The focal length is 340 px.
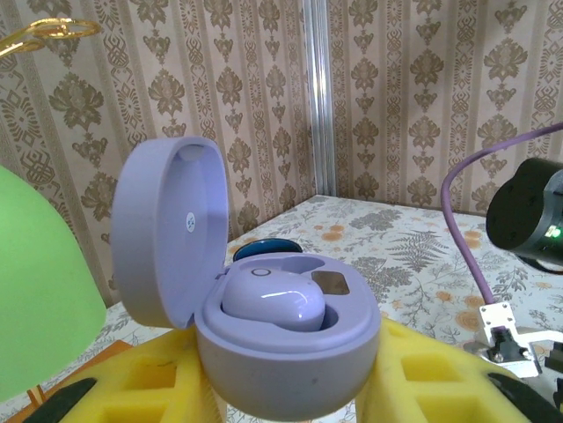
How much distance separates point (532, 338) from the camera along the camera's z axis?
236 millimetres

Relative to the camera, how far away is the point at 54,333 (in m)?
0.160

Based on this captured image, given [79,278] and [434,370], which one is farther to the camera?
[79,278]

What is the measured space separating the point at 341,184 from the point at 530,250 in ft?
2.340

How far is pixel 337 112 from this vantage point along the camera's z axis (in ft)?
2.864

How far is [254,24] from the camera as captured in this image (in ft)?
2.260

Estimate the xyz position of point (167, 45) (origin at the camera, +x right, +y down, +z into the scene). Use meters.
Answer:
(-0.189, -0.269, 0.550)

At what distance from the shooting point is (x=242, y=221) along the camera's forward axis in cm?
74.2

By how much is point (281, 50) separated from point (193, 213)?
76.3 cm

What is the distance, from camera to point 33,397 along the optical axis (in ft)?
0.917

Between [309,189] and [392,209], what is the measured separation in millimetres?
240

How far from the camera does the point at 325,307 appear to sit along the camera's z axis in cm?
7.1

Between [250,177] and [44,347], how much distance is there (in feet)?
1.974

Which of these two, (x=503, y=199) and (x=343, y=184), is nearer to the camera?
(x=503, y=199)

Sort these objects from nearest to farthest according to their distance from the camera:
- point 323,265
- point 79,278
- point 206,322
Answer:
1. point 206,322
2. point 323,265
3. point 79,278

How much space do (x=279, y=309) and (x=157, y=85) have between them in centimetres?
56.8

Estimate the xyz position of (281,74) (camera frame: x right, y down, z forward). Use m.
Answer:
(-0.006, -0.311, 0.775)

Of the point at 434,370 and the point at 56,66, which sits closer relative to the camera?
the point at 434,370

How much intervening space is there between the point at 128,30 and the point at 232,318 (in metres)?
0.564

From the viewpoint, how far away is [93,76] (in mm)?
471

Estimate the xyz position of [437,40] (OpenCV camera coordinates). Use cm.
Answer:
(30.9, -34.4, 68.4)

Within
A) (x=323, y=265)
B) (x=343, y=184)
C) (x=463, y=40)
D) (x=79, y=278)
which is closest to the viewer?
(x=323, y=265)

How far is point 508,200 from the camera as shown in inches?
10.02
